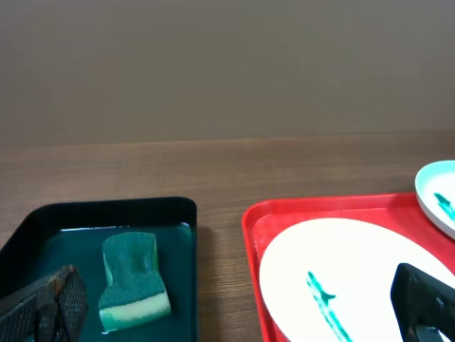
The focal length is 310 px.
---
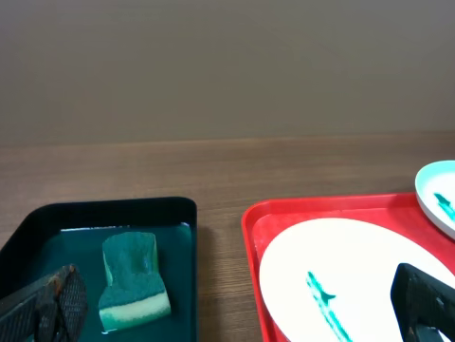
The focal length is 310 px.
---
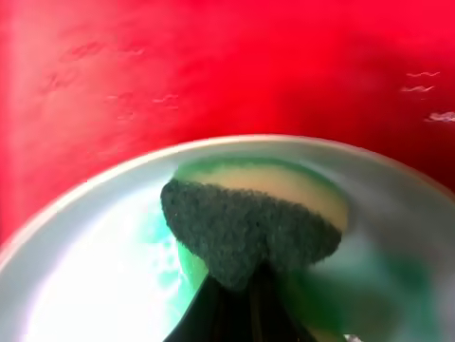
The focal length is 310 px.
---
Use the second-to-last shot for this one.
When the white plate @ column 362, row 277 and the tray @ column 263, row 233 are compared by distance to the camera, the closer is the white plate.
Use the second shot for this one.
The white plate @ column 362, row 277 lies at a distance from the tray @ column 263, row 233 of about 11.8 cm.
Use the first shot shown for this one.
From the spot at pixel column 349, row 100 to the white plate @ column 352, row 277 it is 40.4 cm.
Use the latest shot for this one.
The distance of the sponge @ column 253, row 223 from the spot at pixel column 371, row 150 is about 4.8 cm.
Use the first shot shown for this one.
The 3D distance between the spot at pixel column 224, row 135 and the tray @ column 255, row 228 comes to 27.8 cm.
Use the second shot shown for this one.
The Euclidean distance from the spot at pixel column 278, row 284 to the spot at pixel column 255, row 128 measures 37.5 cm.
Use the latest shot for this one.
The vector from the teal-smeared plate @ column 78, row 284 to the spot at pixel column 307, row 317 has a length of 7.2 cm.
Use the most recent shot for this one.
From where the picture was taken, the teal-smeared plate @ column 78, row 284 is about 9.2 cm away.
